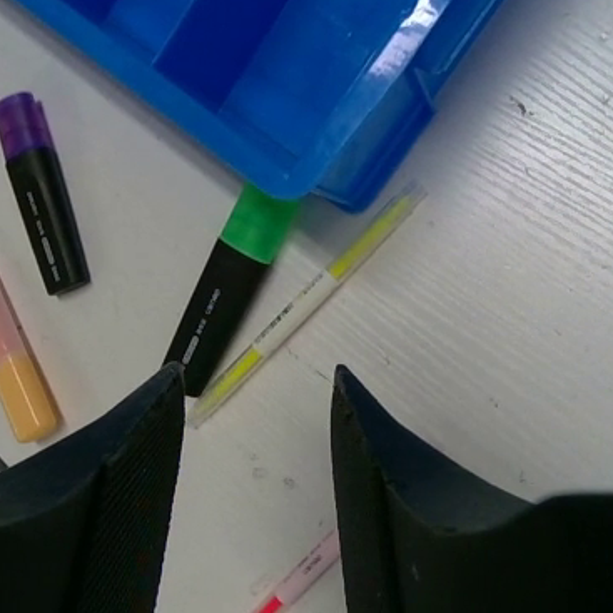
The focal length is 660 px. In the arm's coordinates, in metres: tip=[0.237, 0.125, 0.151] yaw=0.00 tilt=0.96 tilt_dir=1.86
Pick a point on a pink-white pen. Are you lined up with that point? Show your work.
Pink-white pen: pixel (323, 558)
Going straight down, the gripper lands at: (391, 350)
Error right in the image: about -0.030 m
Error up in the image: about -0.095 m
Image right, in the arm's axes = (cos(yaw), sin(yaw)) = (cos(0.00), sin(0.00)) = (1.000, 0.000)
Image up, in the arm's axes = (-sin(yaw), cos(yaw)) = (0.000, 1.000)
Move = error right * image right + error up * image up = -0.030 * (1.000, 0.000) + (-0.095) * (0.000, 1.000) = (-0.030, -0.095) m
Target = tip + move = (0.237, 0.125) + (-0.030, -0.095) = (0.207, 0.030) m
Distance to move = sqrt((-0.030)^2 + (-0.095)^2) = 0.100 m
Lined up (within 0.02 m)? 0.100 >= 0.02, so no
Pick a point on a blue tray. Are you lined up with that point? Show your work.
Blue tray: pixel (296, 27)
Going straight down, the gripper lands at: (391, 350)
Error right in the image: about -0.041 m
Error up in the image: about 0.140 m
Image right, in the arm's axes = (cos(yaw), sin(yaw)) = (cos(0.00), sin(0.00)) = (1.000, 0.000)
Image up, in the arm's axes = (-sin(yaw), cos(yaw)) = (0.000, 1.000)
Move = error right * image right + error up * image up = -0.041 * (1.000, 0.000) + 0.140 * (0.000, 1.000) = (-0.041, 0.140) m
Target = tip + move = (0.237, 0.125) + (-0.041, 0.140) = (0.196, 0.265) m
Distance to move = sqrt((-0.041)^2 + 0.140^2) = 0.146 m
Lined up (within 0.02 m)? 0.146 >= 0.02, so no
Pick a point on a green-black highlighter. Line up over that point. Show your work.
Green-black highlighter: pixel (253, 238)
Going straight down, the gripper lands at: (391, 350)
Error right in the image: about -0.058 m
Error up in the image: about 0.047 m
Image right, in the arm's axes = (cos(yaw), sin(yaw)) = (cos(0.00), sin(0.00)) = (1.000, 0.000)
Image up, in the arm's axes = (-sin(yaw), cos(yaw)) = (0.000, 1.000)
Move = error right * image right + error up * image up = -0.058 * (1.000, 0.000) + 0.047 * (0.000, 1.000) = (-0.058, 0.047) m
Target = tip + move = (0.237, 0.125) + (-0.058, 0.047) = (0.179, 0.172) m
Distance to move = sqrt((-0.058)^2 + 0.047^2) = 0.075 m
Already lined up (within 0.02 m)? 0.075 >= 0.02, so no
